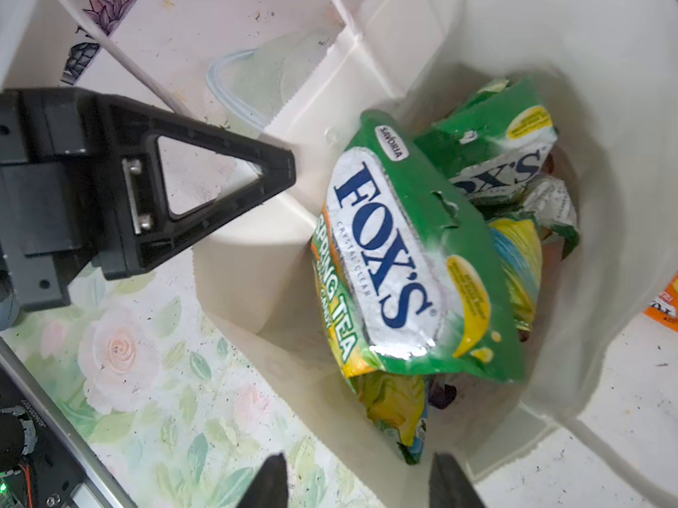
Would the green packet near (487, 147) need a longer hook than the orange packet near (671, 309) to pull it in to the camera?
No
I want a half-size crop that excludes the orange packet near (671, 309). Which half do I discard, right or left?
Right
If the green packet near (487, 147) were picked up and set down right beside the orange packet near (671, 309), would it have moved mostly away from the camera or toward the camera?
Away from the camera
Moving your eyes downward from the top of the picture, which do you hit first: the orange packet near (671, 309) or the green packet near (487, 147)?
The green packet
Suppose a sheet of paper hides the photo's left half. Would most of the bag near (567, 14) be hidden?
No
Seen from the wrist camera, if a straight sideways move brings the gripper against the orange packet near (671, 309), which side of the orange packet near (671, 309), left or right, gets touched?
Left
